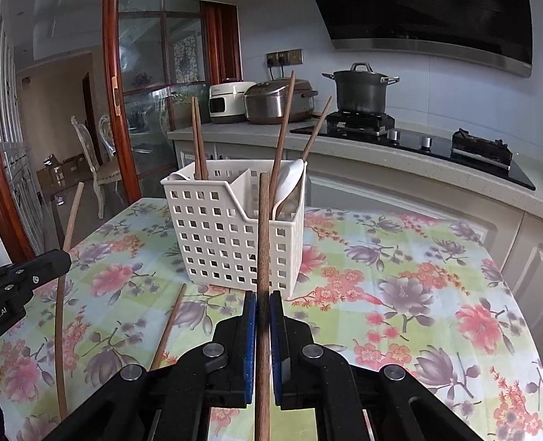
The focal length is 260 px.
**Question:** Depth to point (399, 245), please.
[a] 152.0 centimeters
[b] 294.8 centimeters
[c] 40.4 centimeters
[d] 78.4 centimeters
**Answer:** c

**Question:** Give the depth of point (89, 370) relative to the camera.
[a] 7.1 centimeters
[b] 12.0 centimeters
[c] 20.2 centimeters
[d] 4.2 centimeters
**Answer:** c

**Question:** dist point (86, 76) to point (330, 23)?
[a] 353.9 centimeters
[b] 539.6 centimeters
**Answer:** b

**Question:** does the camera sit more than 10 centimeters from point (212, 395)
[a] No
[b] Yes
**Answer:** a

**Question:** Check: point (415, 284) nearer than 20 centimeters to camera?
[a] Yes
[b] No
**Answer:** b

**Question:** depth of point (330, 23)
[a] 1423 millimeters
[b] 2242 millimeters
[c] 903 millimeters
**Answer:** c

